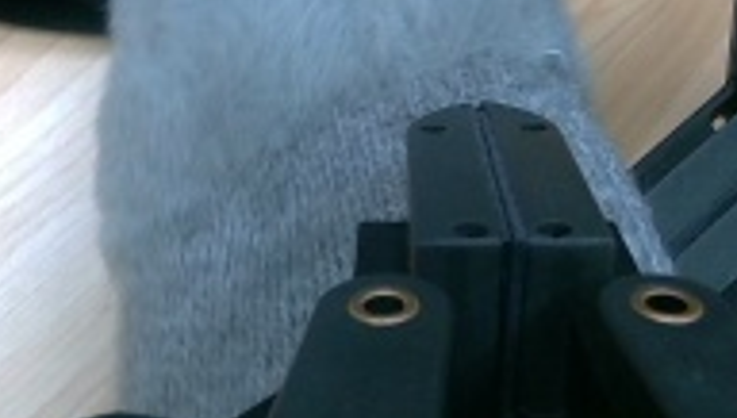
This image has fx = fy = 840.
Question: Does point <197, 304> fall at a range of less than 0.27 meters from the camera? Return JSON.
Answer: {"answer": true}

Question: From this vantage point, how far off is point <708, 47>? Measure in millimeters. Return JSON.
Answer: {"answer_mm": 261}

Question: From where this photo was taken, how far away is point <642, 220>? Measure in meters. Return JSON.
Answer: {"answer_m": 0.117}

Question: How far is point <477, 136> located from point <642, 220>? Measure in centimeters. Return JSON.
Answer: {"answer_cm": 2.9}

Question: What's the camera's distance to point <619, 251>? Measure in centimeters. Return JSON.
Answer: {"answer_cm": 8.9}

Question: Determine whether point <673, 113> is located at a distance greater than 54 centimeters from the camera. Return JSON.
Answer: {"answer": false}

